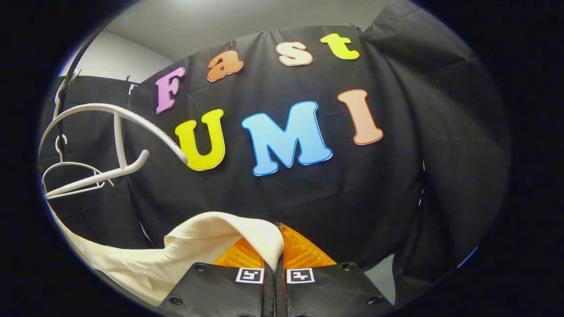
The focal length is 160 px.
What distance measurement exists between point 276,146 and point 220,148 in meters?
0.276

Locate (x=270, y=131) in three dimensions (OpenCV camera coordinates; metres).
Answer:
(-0.049, -0.135, 0.682)

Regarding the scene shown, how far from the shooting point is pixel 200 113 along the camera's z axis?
0.727m

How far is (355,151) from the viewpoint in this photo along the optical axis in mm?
641

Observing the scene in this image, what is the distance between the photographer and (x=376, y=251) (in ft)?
2.140

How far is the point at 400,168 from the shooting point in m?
0.622

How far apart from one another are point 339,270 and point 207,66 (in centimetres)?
108.9

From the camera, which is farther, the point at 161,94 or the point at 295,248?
the point at 161,94

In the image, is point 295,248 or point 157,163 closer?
point 295,248

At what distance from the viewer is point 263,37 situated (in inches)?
27.82

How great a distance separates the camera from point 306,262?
82mm

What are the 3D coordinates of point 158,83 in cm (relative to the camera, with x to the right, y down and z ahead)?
(-85.7, -60.1, 73.4)

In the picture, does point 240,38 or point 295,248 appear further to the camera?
point 240,38

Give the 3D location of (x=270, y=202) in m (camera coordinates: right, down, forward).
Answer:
(-0.051, 0.221, 0.673)

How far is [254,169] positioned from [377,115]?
64.4 cm

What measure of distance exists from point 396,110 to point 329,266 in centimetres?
85.6

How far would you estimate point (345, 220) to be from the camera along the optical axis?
647mm

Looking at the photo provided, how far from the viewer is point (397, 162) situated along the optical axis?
62.3 cm

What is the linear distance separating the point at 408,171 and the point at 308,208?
553 mm

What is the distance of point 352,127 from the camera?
0.644 m

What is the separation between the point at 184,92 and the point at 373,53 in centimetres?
117.3
